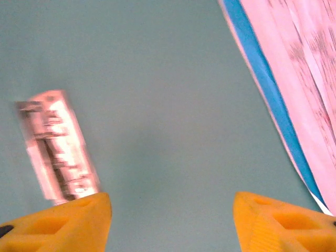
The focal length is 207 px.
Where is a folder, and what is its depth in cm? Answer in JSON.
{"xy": [295, 73], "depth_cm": 20.5}
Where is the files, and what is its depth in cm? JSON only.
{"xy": [294, 63], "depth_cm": 20.6}
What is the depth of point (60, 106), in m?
0.167
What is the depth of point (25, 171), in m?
0.159
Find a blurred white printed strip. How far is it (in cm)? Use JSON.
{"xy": [58, 152], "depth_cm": 16.4}
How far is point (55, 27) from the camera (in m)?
0.171
